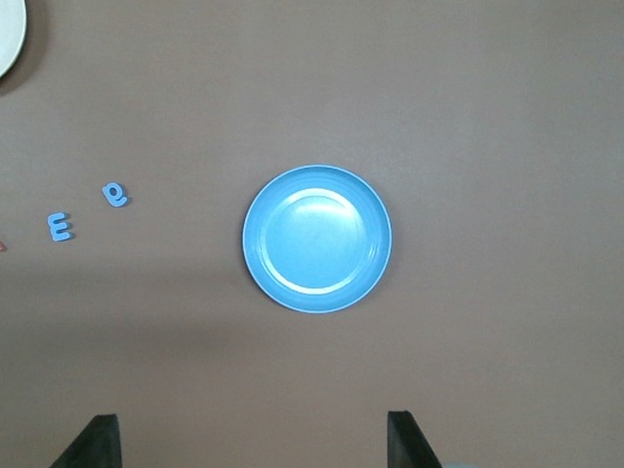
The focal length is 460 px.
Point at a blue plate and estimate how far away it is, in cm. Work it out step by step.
Pixel: (318, 231)
Endpoints: (243, 239), (391, 239)
Size in pixels = 391 - 243 = 148 px
True size ≈ 19.7 cm
Depth = focal length · true size / size in pixels = 460 · 19.7 / 148 = 61.2 cm
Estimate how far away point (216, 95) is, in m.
0.605
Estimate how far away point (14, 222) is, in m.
0.616
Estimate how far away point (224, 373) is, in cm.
64.2
